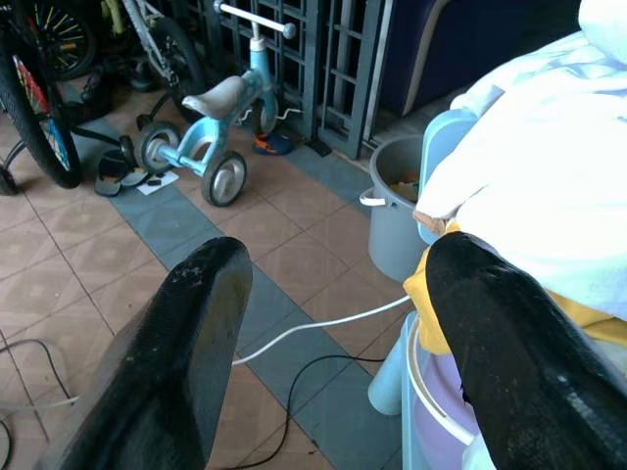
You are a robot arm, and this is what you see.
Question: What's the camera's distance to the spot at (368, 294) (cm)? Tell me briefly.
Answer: Approximately 104.4 centimetres.

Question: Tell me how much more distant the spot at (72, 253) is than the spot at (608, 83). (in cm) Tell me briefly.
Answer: by 86.4 centimetres

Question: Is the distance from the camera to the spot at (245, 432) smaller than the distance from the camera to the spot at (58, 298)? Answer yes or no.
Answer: Yes.

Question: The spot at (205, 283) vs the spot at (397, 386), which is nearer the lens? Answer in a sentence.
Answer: The nearer one is the spot at (205, 283).

